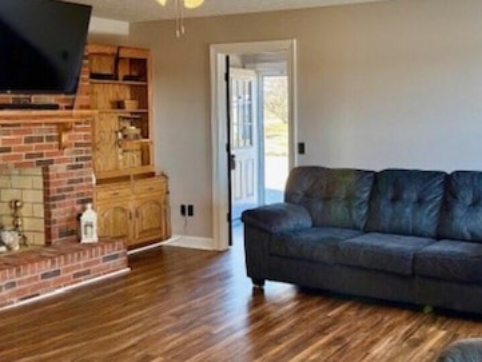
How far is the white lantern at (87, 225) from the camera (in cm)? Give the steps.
Endpoints: (87, 203), (89, 243)
Physical span ≈ 34.7 cm
Apparent span = √((89 − 87)² + (243 − 203)²) = 40 px
Focal length ≈ 630 px
Depth = focal length × physical span ÷ apparent span = 630 × 34.7 ÷ 40 = 546.5 cm
